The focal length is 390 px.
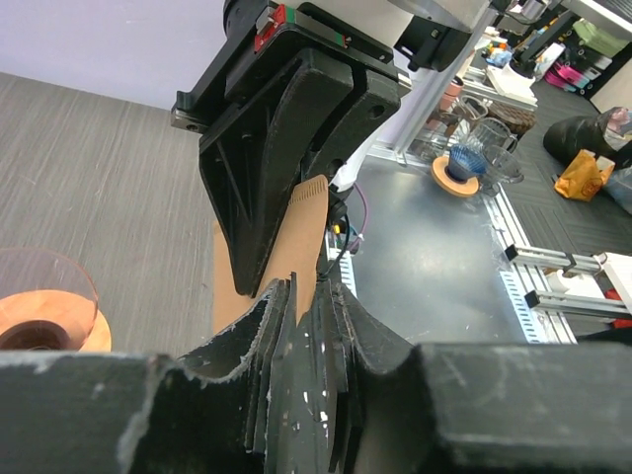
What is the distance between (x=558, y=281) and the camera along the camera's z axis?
812 mm

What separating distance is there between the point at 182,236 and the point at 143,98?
33.6 centimetres

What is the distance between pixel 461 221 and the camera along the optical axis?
0.857m

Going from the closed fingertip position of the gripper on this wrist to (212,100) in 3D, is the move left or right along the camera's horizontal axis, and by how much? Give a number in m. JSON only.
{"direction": "left", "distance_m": 0.049}

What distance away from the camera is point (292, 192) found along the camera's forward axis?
182mm

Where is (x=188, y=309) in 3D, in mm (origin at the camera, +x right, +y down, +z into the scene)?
(-179, 98, 536)

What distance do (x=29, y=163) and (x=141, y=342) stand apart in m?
0.346

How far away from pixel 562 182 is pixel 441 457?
128.77 inches

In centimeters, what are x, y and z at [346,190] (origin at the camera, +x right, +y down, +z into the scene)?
(4.2, -7.1, 56.6)

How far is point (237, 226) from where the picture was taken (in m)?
0.205

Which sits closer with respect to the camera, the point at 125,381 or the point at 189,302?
the point at 125,381

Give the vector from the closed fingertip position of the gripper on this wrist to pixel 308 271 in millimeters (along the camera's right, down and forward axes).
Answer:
(0, -4, 19)

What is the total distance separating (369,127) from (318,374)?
44.1cm

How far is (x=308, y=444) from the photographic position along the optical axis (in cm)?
48.2

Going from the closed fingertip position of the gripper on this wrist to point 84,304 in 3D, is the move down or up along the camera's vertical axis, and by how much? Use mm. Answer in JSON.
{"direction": "down", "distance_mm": 40}

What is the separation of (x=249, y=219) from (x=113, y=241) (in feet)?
1.483

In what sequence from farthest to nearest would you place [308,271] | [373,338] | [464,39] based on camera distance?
[464,39] > [308,271] > [373,338]

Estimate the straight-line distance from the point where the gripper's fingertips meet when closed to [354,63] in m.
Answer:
0.089

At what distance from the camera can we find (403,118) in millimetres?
881

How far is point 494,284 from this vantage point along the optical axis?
769mm

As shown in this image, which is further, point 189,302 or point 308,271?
point 189,302

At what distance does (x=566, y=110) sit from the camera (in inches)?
151.24

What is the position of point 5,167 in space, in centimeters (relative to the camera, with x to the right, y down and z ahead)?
(-46.6, -10.7, 57.3)

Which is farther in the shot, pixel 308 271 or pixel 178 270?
pixel 178 270

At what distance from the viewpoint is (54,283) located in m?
0.334

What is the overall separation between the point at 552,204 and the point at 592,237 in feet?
1.041

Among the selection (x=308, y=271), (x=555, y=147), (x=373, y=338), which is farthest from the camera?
(x=555, y=147)
